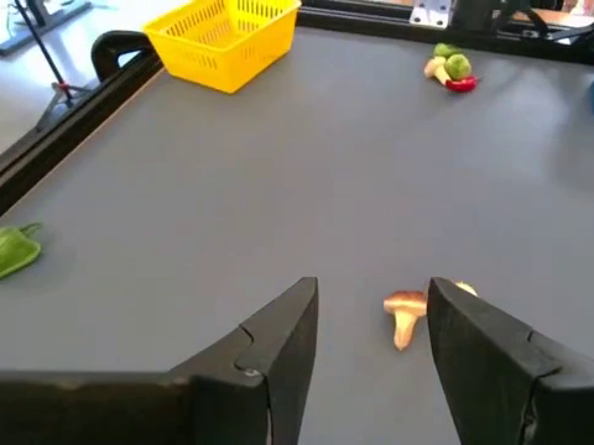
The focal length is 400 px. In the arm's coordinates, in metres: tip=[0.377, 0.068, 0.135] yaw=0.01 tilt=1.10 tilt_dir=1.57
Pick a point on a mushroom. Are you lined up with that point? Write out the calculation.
Mushroom: pixel (404, 304)
Spot straight below the gripper: (352, 444)
Gap right in the image ≈ 0.033 m
Gap up in the image ≈ 0.074 m
Image right, in the arm's axes = (cos(yaw), sin(yaw)) = (cos(0.01), sin(0.01)) = (1.000, 0.010)
Image up, in the arm's axes = (-sin(yaw), cos(yaw)) = (-0.010, 1.000)
Move = gap right × image right + gap up × image up = 0.033 × (1.000, 0.010) + 0.074 × (-0.010, 1.000) = (0.032, 0.074) m
Goal = tip + move = (0.377, 0.068) + (0.032, 0.074) = (0.409, 0.142) m
Length of the move = √(0.032² + 0.074²) = 0.081 m
Lined up (within 0.02 m)? 0.081 ≥ 0.02, so no
